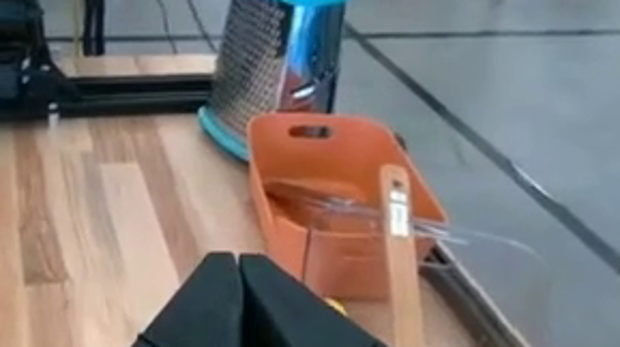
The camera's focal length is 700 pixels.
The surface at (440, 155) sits 112.2 inches from the camera.
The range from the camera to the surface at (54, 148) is 29.1 inches.
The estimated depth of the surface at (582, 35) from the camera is 170.1 inches.
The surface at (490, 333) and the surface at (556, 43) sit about 150.7 inches from each other.
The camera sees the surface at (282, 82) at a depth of 28.6 inches.
